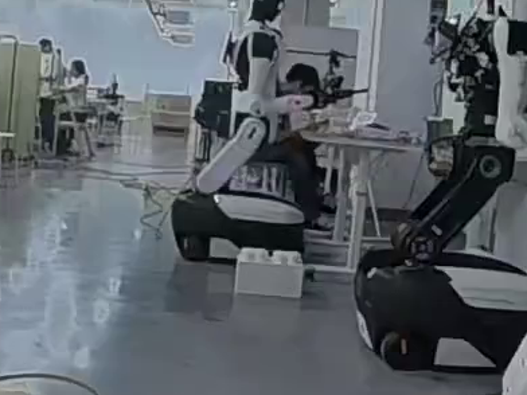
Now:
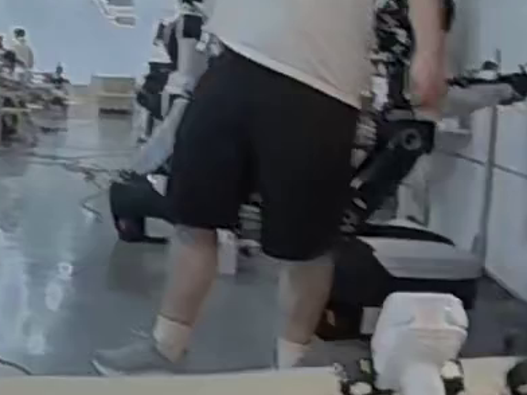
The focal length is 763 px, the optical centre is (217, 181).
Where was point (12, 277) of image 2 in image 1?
[62, 291]
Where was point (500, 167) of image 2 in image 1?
out of view
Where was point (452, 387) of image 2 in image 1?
out of view
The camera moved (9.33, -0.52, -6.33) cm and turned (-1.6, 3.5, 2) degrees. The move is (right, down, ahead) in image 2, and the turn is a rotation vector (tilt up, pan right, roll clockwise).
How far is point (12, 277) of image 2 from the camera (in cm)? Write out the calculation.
Same point in image 1: (62, 291)
Lens distortion: too large to triangulate
Depth ≈ 334.5 cm
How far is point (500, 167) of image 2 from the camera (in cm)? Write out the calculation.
Same point in image 1: out of view, so can't triangulate
Depth ≈ 333.7 cm
